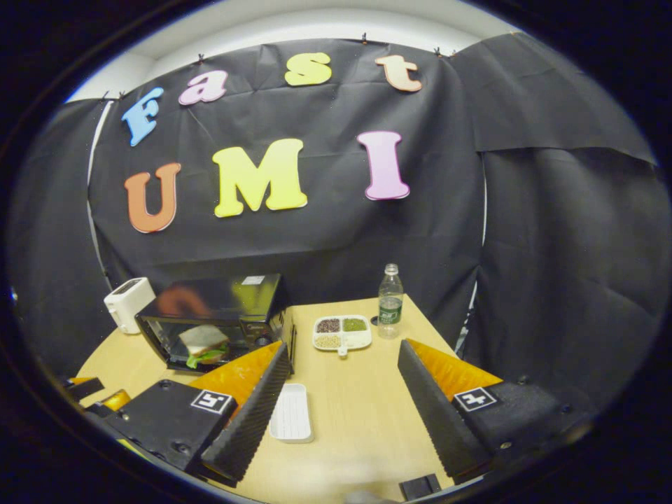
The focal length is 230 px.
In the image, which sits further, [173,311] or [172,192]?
[172,192]

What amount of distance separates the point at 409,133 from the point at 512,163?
1.331 feet

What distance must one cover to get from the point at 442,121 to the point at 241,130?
2.631ft

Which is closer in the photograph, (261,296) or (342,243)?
(261,296)

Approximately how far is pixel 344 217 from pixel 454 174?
1.629 feet

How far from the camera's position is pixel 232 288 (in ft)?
1.62

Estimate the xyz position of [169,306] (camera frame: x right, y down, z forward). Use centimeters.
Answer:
(-38.5, 14.0, 40.2)

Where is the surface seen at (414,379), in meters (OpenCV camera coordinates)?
(0.043, 0.079, 0.099)

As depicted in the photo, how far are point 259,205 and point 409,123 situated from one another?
0.67 metres

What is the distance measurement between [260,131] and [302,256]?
1.871 feet

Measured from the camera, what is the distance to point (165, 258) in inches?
30.09

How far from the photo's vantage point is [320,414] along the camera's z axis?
12.77 inches

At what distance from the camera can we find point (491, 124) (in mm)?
571

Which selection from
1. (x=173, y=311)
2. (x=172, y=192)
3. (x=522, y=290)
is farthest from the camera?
(x=172, y=192)

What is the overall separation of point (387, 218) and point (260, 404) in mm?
793

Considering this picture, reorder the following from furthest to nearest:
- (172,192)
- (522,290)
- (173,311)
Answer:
(172,192), (522,290), (173,311)

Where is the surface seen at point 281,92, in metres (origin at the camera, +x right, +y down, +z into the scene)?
(-0.210, -0.712, 0.650)

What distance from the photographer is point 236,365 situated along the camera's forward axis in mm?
102

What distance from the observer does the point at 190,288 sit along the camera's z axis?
500mm

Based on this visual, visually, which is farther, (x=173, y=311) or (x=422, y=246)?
(x=422, y=246)

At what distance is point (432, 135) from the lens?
2.362ft

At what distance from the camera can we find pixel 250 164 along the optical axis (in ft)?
2.41

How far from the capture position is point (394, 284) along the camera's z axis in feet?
1.70
